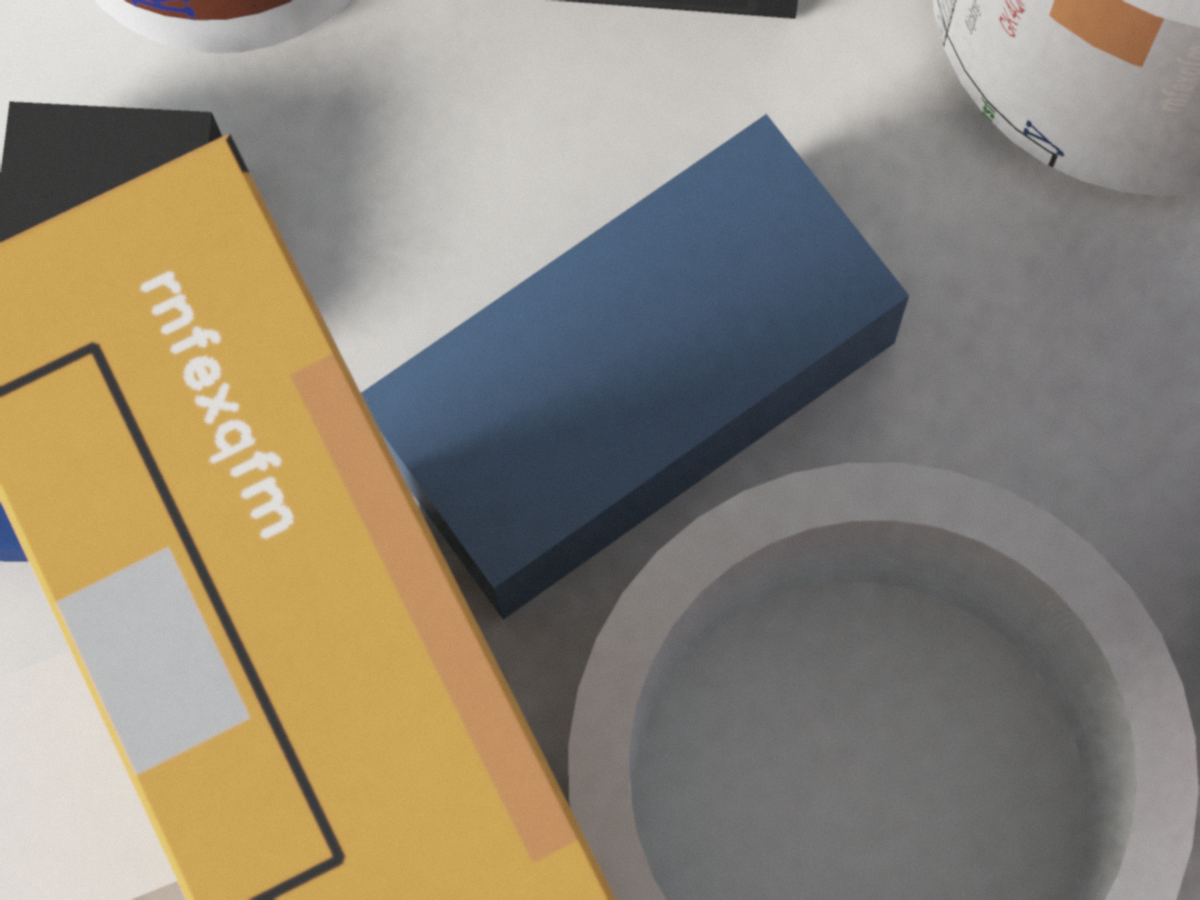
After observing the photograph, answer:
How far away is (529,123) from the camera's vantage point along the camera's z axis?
0.481 meters

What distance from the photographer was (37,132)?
458 millimetres

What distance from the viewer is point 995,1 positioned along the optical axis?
0.436 meters

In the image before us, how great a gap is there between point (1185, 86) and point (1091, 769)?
0.112m

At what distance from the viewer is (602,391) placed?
440 millimetres

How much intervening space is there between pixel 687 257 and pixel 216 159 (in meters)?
0.170

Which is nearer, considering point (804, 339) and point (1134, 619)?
point (1134, 619)

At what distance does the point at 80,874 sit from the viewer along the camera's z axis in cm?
41.1

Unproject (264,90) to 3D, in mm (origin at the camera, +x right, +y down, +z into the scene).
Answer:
(-60, -64, 484)

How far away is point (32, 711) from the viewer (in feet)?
1.369

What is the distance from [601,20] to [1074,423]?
11.1 cm

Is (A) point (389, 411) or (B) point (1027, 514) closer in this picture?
(B) point (1027, 514)

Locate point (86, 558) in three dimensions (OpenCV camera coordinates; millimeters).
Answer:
(-52, 11, 274)

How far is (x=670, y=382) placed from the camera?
0.440 meters

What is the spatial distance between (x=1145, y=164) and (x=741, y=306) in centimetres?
7.4

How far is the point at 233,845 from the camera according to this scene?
0.875 feet

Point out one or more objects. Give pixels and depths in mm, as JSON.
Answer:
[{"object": "block", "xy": [636, 364], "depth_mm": 441}]

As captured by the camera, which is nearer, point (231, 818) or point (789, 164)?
point (231, 818)
